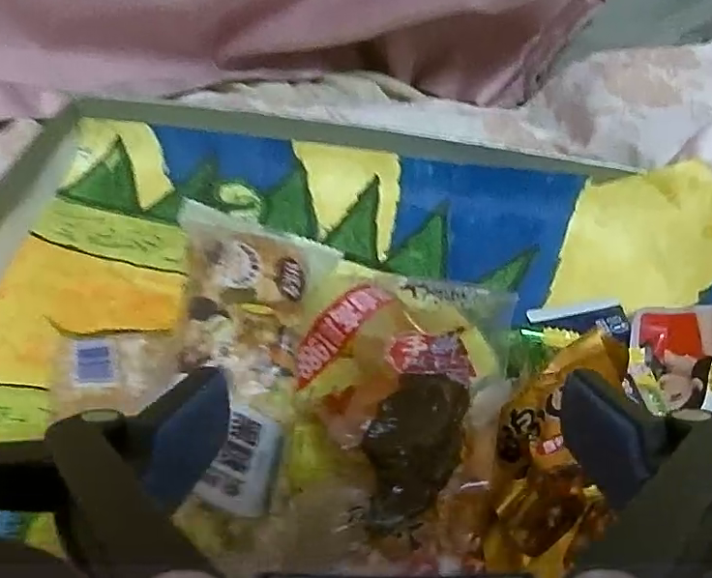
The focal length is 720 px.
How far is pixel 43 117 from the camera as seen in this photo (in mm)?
419

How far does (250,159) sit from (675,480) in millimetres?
306

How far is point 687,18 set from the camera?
53.0 cm

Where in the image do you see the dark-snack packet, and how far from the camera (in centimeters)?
(418, 421), 20.9 centimeters

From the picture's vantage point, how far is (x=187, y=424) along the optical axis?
0.394ft

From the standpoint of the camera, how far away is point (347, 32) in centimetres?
48.4

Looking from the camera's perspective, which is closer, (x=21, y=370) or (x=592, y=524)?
(x=592, y=524)

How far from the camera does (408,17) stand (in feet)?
1.51

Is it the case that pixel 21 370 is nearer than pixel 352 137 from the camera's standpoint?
Yes

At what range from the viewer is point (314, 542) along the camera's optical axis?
0.587 feet

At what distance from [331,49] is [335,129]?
0.18 meters

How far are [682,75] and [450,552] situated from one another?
39.7 centimetres

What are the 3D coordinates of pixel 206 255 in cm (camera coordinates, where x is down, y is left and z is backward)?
(-1.1, 5.0, -23.9)

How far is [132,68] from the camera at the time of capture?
18.95 inches

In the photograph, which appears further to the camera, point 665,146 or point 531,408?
point 665,146

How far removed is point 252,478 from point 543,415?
9.0 cm

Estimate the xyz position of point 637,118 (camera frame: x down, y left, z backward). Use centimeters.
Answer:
(-10.4, -17.5, -41.5)

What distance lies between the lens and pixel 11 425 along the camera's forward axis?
240mm
